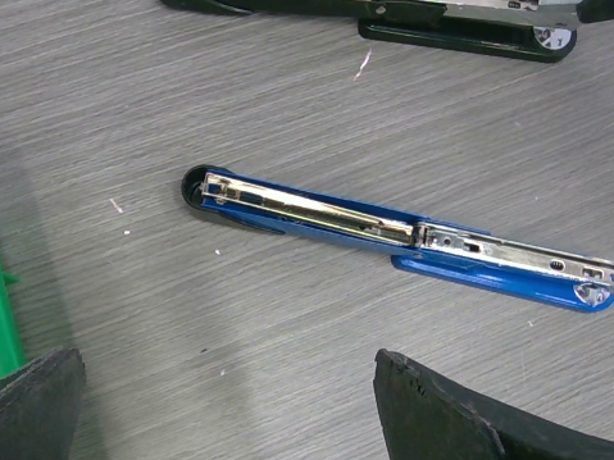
> Would the gripper have to move left or right to meet the stapler at (528, 24)?
A: right
B: left
A: right
> Report the distance the stapler at (528, 24) lies ahead of the fingertips along the gripper's heading.
A: 87.3 centimeters
B: 47.6 centimeters
C: 160.1 centimeters
D: 26.0 centimeters
D: 26.0 centimeters
